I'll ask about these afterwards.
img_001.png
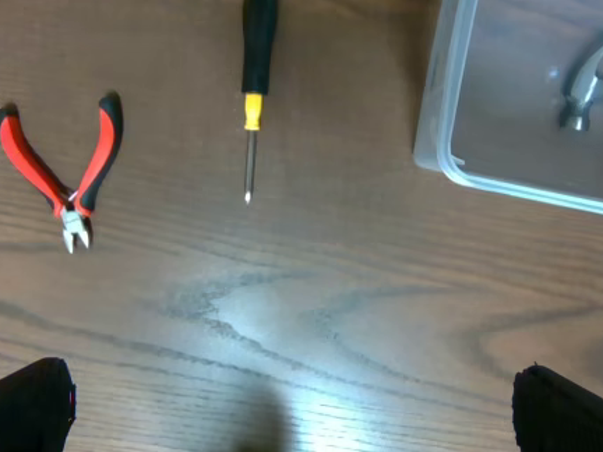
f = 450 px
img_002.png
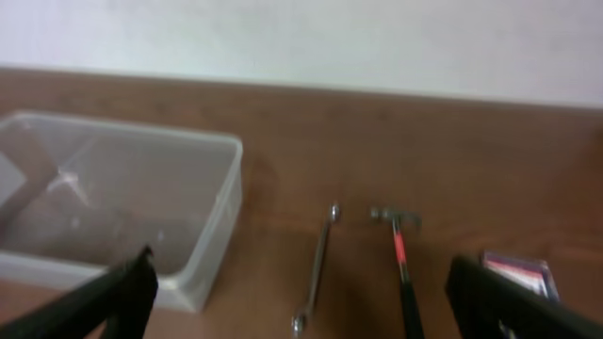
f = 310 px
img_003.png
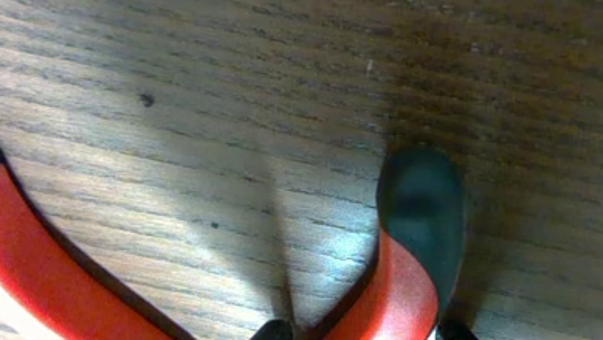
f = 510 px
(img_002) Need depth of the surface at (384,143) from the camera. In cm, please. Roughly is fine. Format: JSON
{"answer_cm": 52}
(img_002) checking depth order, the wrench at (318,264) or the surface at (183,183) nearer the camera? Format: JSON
{"answer": "wrench at (318,264)"}
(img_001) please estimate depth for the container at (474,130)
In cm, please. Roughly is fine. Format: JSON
{"answer_cm": 32}
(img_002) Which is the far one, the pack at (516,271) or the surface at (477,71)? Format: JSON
{"answer": "surface at (477,71)"}
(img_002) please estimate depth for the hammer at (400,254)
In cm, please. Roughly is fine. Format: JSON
{"answer_cm": 37}
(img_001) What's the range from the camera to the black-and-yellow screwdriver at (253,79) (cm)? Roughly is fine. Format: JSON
{"answer_cm": 30}
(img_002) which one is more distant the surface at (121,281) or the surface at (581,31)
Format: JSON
{"answer": "surface at (581,31)"}
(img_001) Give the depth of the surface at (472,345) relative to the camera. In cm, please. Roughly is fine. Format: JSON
{"answer_cm": 34}
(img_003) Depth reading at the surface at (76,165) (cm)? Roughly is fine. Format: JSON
{"answer_cm": 9}
